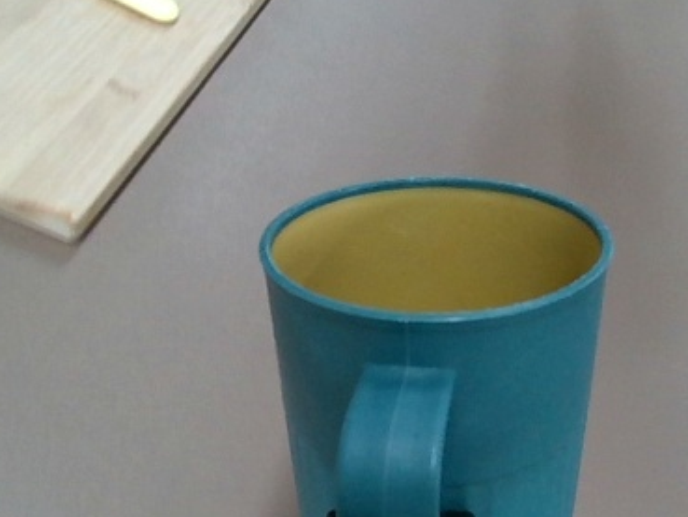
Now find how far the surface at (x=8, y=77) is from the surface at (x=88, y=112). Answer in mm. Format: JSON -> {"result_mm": 43}
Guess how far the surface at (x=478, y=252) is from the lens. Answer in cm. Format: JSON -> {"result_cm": 20.1}
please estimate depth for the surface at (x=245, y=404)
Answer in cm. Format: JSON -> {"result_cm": 35.6}
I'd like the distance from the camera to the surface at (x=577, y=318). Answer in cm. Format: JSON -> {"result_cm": 13.6}
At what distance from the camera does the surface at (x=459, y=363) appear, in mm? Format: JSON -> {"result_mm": 131}
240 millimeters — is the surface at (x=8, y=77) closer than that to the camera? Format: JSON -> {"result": false}
